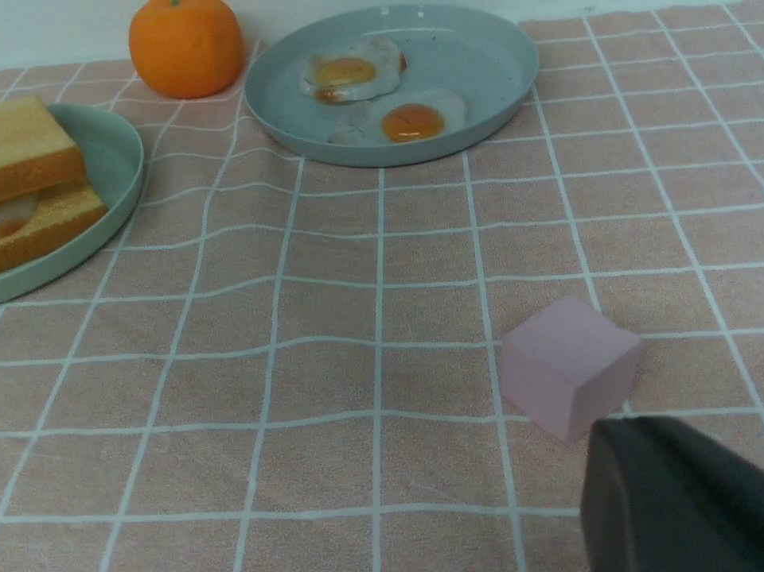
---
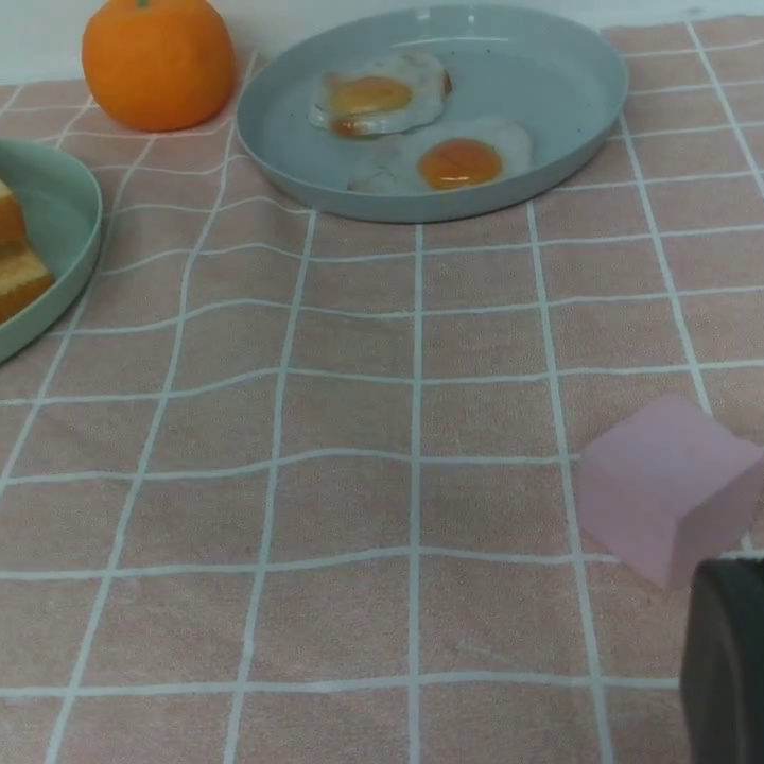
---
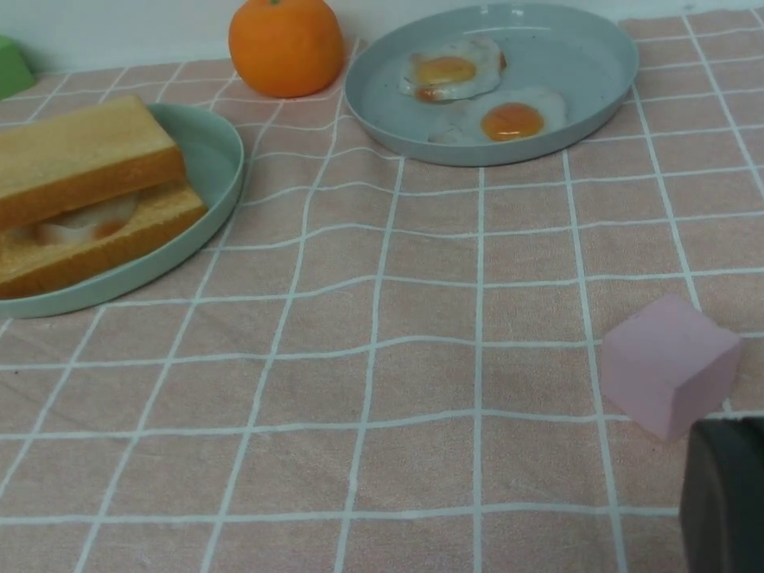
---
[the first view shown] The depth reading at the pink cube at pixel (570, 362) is 25.1 cm.
